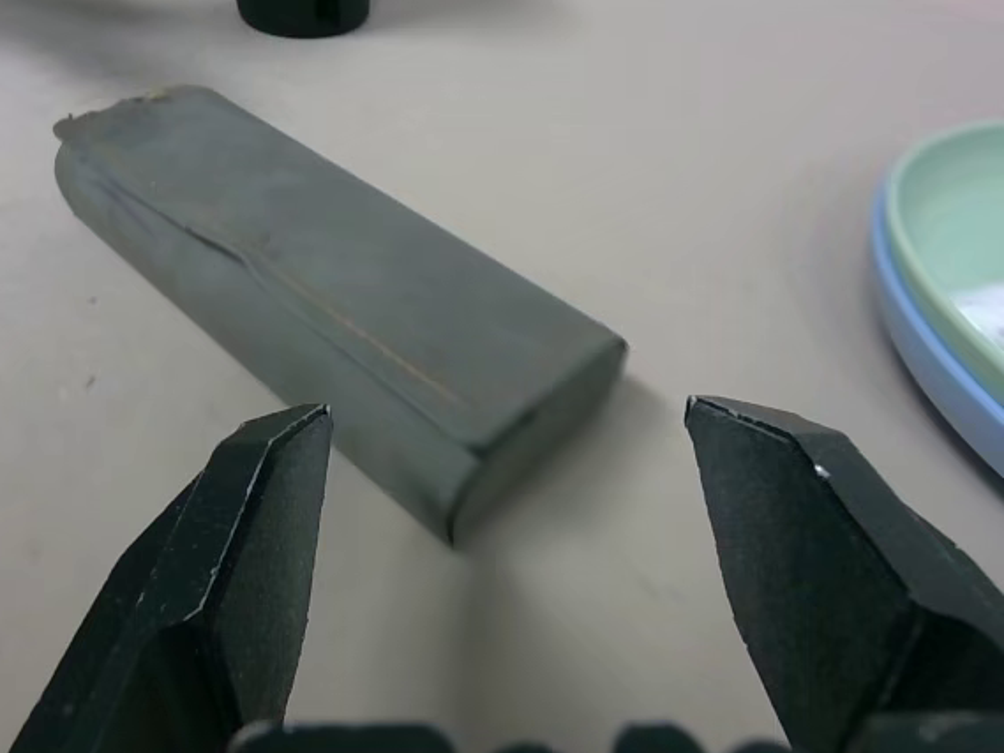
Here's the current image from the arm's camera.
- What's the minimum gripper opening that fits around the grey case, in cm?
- Approximately 5.4 centimeters
